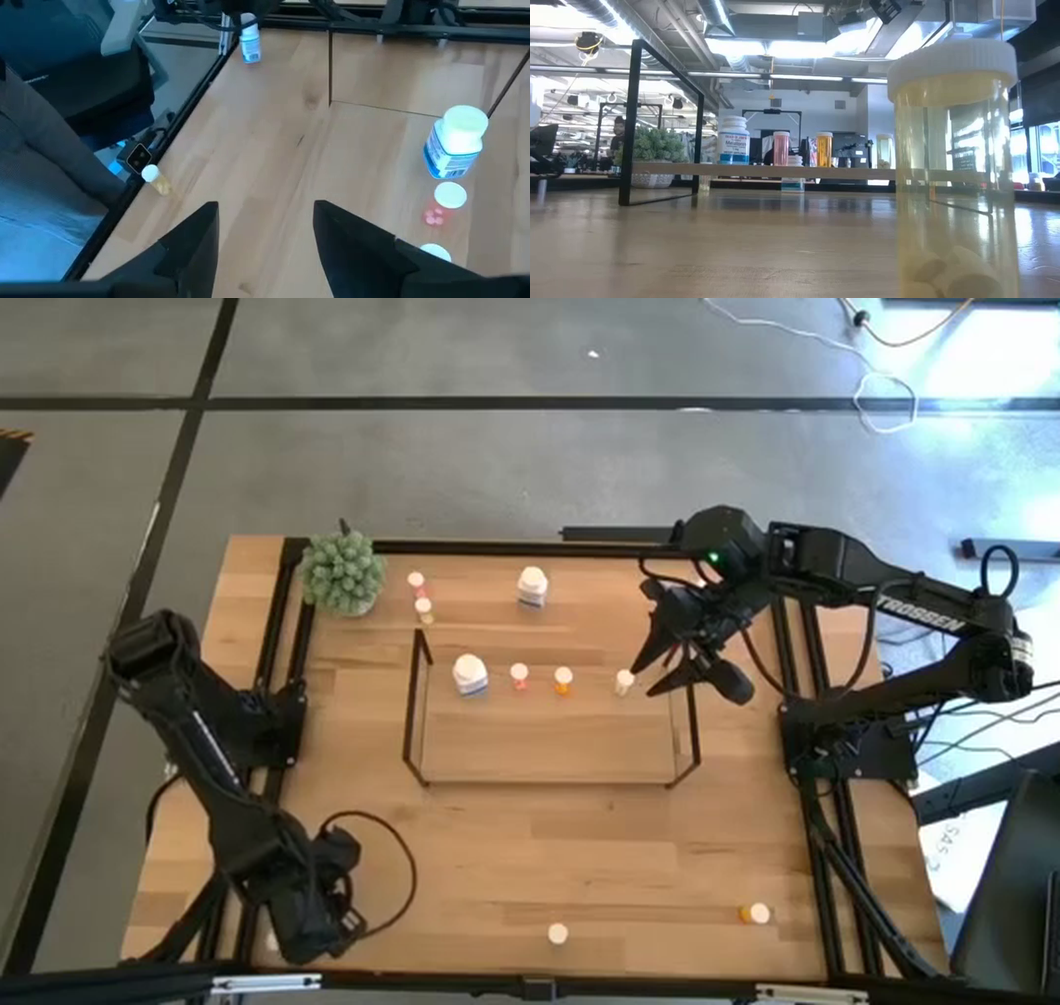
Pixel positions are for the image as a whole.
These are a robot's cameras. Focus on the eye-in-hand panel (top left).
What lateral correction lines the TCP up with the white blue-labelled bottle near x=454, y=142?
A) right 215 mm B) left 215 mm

A

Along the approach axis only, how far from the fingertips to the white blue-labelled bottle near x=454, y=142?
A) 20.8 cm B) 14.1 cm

A

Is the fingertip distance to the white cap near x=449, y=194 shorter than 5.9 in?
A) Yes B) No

B

